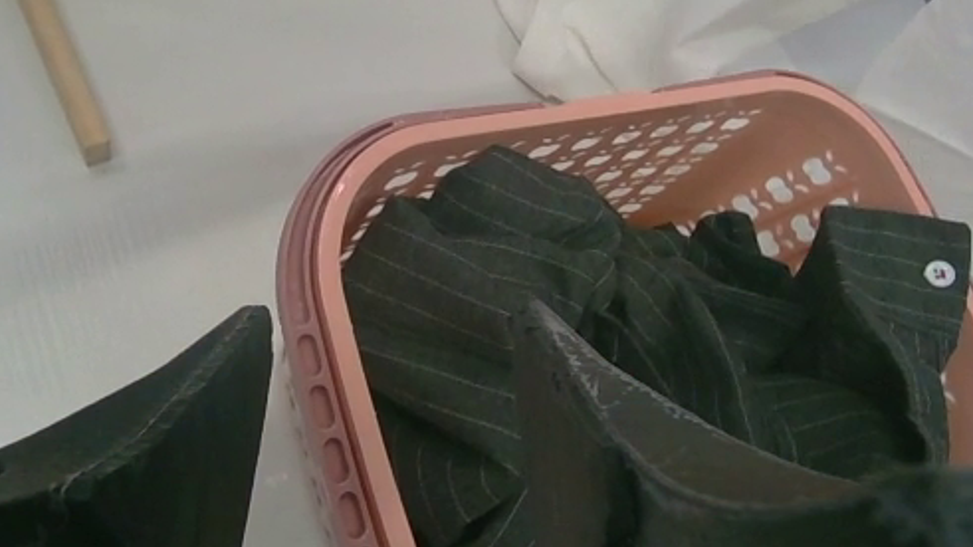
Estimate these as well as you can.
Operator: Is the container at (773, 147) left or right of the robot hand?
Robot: Right.
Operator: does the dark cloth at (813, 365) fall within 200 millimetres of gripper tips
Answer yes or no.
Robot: No.
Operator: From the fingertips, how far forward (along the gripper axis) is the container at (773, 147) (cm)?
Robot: 19.0 centimetres.
